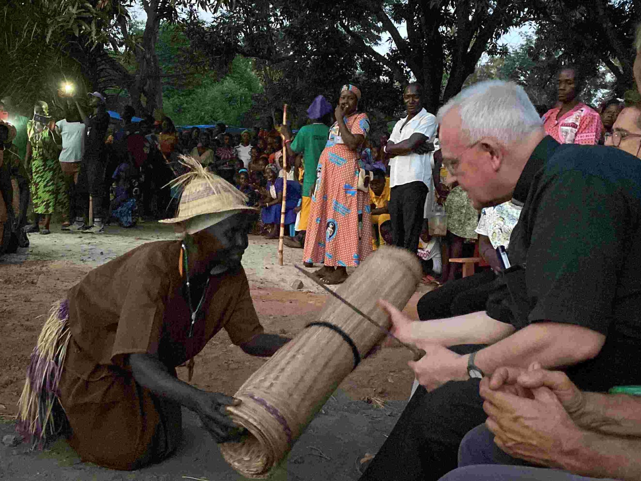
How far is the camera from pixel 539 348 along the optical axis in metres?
1.54

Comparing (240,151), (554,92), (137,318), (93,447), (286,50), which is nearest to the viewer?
(137,318)

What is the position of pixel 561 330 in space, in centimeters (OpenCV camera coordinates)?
(54, 20, 151)

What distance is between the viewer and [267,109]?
78.6ft

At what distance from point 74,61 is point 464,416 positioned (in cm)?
1079

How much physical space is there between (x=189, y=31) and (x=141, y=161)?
4856mm

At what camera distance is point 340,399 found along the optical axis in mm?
3788

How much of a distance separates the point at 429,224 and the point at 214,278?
454 centimetres

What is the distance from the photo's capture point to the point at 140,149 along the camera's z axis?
454 inches

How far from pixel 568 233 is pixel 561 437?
17.3 inches

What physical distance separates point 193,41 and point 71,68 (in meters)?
5.08

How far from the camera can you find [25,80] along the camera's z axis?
399 inches

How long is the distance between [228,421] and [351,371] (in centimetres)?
52

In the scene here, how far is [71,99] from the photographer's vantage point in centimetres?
1018

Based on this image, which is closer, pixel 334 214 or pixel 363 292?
pixel 363 292

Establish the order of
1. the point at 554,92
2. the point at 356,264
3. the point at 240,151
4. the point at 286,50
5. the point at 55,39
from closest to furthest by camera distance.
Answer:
the point at 356,264
the point at 55,39
the point at 240,151
the point at 286,50
the point at 554,92

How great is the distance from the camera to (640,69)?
1357 mm

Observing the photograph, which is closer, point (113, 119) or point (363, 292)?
point (363, 292)

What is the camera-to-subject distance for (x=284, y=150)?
721cm

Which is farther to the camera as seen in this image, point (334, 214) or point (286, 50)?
point (286, 50)

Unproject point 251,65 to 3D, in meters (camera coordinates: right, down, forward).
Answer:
(-4.63, -11.66, 44.36)

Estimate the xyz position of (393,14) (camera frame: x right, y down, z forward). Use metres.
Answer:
(1.72, -5.33, 15.75)

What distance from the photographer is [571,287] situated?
4.84 feet
